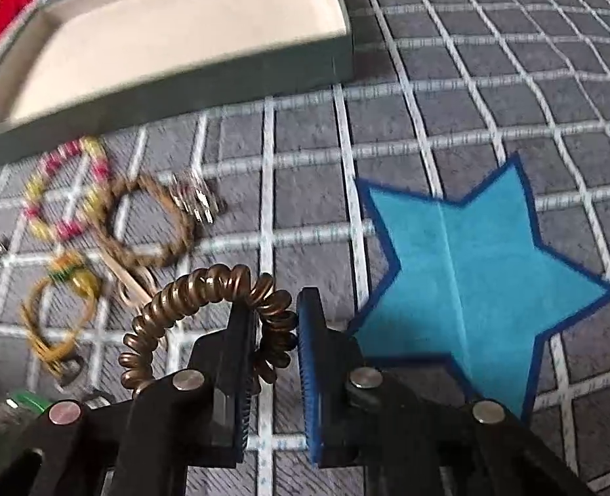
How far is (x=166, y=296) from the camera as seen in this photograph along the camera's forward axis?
11.7 centimetres

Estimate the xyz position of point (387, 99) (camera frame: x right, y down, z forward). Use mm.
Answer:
(47, -80, 208)

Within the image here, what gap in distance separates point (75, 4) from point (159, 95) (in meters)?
0.246

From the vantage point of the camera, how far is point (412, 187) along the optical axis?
18.1cm

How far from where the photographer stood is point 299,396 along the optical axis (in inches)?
5.79

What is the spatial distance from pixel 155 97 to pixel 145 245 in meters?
0.086

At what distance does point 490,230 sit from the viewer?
16.6 centimetres

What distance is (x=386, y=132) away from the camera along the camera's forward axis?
0.647 ft

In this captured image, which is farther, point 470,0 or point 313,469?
point 470,0

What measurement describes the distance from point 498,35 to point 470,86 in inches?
2.57

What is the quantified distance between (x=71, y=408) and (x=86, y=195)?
0.578 ft

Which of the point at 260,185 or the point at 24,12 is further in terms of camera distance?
the point at 24,12

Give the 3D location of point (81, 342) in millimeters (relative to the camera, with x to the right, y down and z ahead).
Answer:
(-103, 47, 166)

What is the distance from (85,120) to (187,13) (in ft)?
0.459

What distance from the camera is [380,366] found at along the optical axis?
0.148m

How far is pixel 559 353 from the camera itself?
138mm

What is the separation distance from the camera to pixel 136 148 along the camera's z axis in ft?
0.710

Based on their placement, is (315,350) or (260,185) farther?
(260,185)

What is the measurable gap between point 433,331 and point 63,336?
0.549 feet

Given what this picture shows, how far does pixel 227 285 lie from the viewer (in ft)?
0.374

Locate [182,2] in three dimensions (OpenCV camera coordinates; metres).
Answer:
(-0.105, -0.211, 0.291)

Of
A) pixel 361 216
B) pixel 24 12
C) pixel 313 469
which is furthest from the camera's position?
pixel 24 12

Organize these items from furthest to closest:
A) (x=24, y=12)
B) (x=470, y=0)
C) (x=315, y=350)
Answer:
1. (x=24, y=12)
2. (x=470, y=0)
3. (x=315, y=350)
